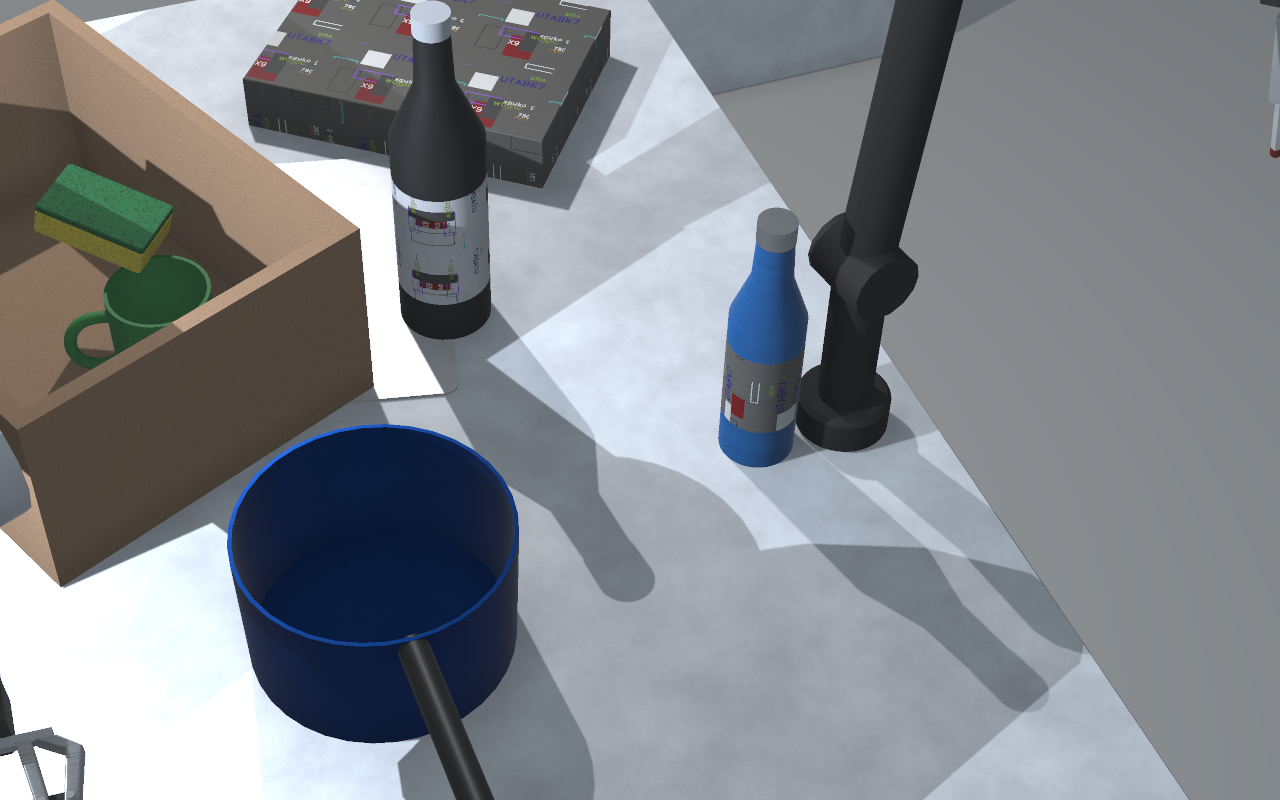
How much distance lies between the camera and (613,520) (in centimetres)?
158.7

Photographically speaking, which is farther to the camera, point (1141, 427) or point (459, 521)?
point (1141, 427)

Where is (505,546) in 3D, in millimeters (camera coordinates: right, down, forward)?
(-97, 106, 1493)

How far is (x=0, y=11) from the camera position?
134.58 inches

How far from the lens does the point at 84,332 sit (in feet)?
5.589

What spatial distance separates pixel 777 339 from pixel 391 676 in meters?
0.382

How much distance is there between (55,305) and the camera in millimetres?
1725

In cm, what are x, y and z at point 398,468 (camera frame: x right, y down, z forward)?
(-17.8, 5.0, 152.0)

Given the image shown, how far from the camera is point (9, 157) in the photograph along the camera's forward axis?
1.781m

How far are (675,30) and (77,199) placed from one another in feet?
5.568

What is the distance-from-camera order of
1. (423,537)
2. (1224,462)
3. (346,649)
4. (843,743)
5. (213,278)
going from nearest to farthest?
1. (346,649)
2. (843,743)
3. (423,537)
4. (213,278)
5. (1224,462)

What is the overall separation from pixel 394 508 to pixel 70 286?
1.290 ft

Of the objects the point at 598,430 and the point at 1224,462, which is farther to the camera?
the point at 1224,462

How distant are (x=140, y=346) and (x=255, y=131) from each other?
487 millimetres

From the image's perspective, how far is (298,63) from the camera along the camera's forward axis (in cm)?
188.3

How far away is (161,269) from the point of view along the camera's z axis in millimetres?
1653

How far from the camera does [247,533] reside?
1460mm
